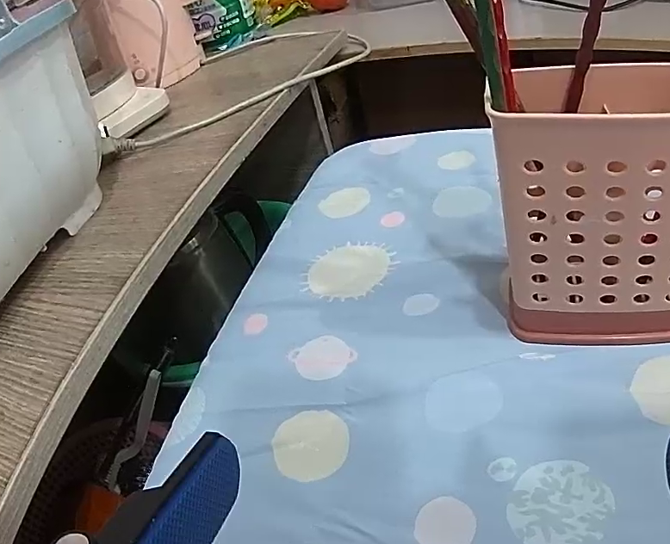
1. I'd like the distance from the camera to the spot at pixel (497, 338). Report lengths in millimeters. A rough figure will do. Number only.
307
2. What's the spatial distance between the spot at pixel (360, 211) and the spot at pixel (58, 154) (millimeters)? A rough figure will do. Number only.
258
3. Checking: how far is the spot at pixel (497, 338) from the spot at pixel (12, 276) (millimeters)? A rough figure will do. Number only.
355
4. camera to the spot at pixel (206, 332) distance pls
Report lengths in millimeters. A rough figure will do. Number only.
633
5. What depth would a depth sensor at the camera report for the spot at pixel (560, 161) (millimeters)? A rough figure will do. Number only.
218
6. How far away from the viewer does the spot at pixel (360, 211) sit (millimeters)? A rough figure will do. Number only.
450
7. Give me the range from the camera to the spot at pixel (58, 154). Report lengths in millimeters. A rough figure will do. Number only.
371
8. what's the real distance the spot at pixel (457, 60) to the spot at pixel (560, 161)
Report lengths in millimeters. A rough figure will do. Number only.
598
